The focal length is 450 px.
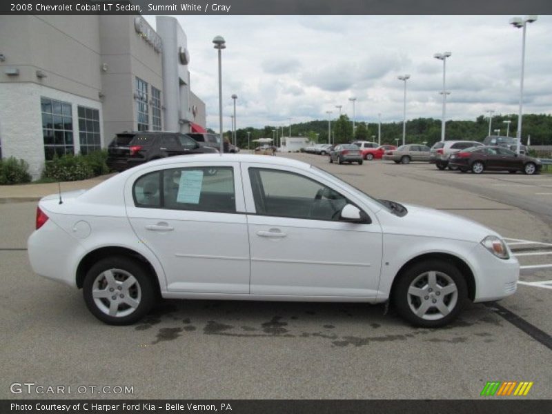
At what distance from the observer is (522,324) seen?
14.5 feet

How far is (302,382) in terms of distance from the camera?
3336mm

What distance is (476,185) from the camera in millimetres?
18453

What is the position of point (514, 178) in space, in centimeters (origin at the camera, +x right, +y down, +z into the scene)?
(1181, -142, 2230)

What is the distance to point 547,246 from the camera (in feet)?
25.6

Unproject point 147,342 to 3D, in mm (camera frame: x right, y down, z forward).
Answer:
(-1141, 1202, 3990)

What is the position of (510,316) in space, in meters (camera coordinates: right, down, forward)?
(2.43, 1.13, 4.66)

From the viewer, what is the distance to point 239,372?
347cm

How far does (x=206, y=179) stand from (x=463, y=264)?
2.60 metres

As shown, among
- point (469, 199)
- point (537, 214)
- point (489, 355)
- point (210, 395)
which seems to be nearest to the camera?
point (210, 395)

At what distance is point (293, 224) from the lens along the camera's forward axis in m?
4.18

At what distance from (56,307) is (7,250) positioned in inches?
125

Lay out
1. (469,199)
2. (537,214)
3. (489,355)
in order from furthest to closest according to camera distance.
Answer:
1. (469,199)
2. (537,214)
3. (489,355)

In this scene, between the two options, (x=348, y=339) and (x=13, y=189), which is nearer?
(x=348, y=339)

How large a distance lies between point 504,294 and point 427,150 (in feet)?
113

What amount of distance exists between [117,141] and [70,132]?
5.03 meters

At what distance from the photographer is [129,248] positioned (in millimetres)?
4227

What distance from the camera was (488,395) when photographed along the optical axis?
3.22 m

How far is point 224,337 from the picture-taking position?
162 inches

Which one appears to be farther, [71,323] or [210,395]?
[71,323]

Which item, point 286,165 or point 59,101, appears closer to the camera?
point 286,165

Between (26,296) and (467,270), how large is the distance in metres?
4.78

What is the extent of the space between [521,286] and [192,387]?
14.4 feet
